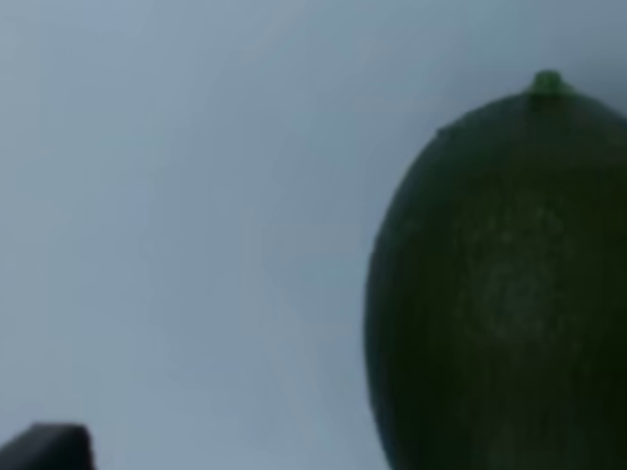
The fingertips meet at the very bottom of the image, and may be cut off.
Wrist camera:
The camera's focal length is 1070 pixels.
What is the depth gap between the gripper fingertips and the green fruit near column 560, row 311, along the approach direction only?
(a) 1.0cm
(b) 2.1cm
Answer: (b)
